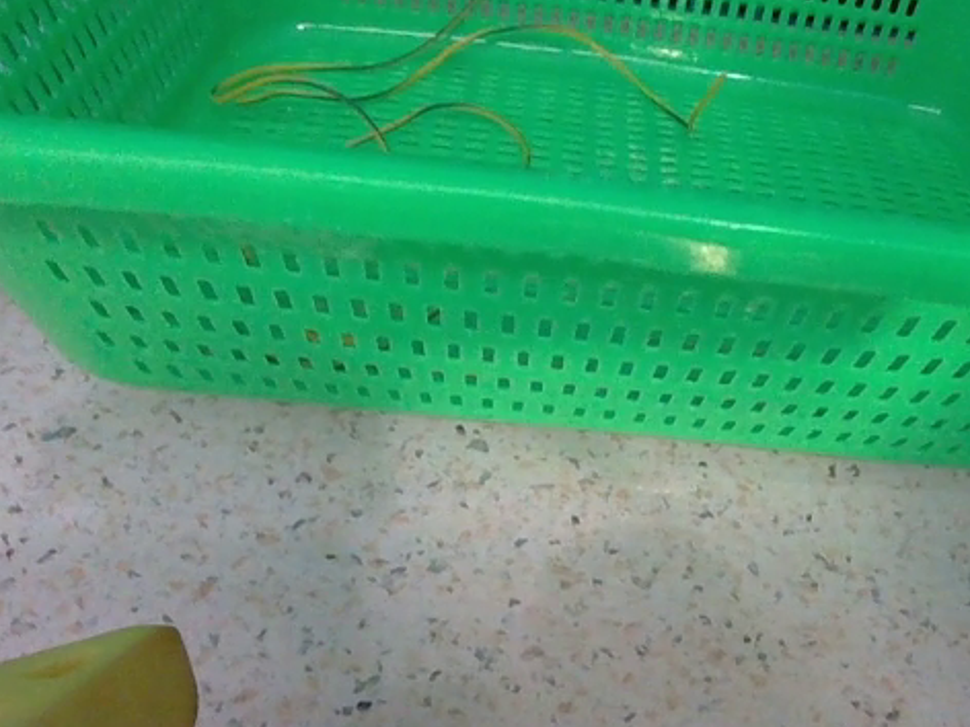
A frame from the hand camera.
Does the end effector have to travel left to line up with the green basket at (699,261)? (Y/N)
N
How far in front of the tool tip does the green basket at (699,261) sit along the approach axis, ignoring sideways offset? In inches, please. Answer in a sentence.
The green basket at (699,261) is 1.8 inches ahead.
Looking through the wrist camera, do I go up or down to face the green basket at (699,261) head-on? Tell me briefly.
Up, toward the green basket at (699,261).
